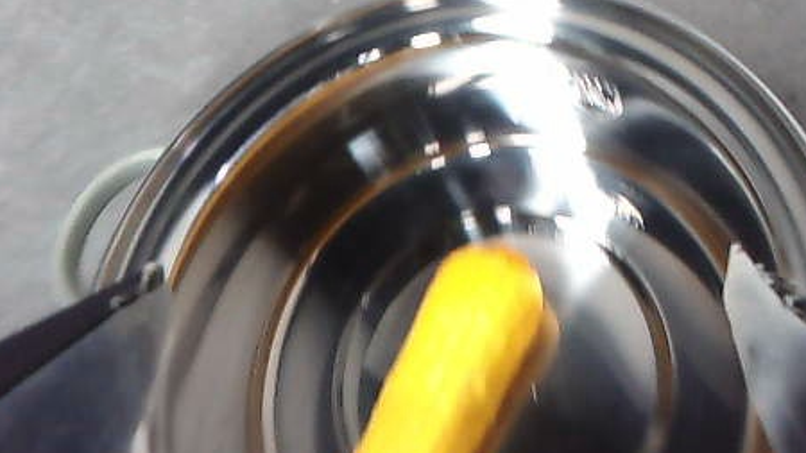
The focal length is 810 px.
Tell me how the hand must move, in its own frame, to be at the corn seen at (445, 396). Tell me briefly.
The fingertips need to go 0.4cm to the left, 11.1cm down and 10.9cm forward.

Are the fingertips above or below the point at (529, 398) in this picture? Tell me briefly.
In the picture, the fingertips are above the point at (529, 398).

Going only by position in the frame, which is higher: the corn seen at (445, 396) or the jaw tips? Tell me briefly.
In the frame, the jaw tips appear higher than the corn seen at (445, 396).

